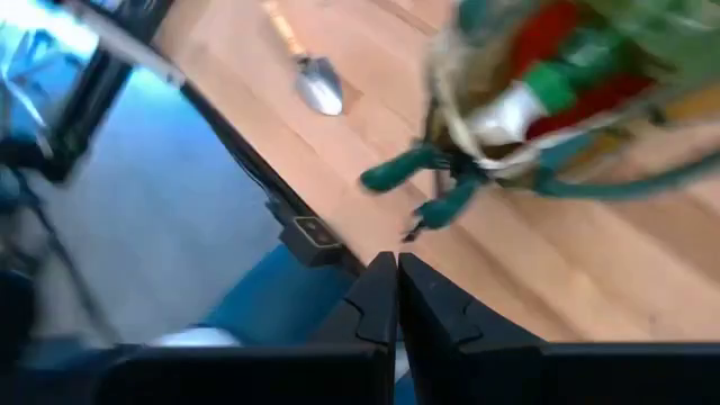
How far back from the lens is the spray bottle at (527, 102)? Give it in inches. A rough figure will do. 8 inches
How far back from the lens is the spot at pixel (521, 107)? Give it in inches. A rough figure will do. 8 inches
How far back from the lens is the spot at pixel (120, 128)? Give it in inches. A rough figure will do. 76 inches
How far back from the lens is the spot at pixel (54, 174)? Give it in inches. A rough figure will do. 23 inches
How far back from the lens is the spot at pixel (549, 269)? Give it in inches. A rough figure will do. 12 inches
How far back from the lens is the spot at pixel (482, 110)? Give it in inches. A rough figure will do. 8 inches
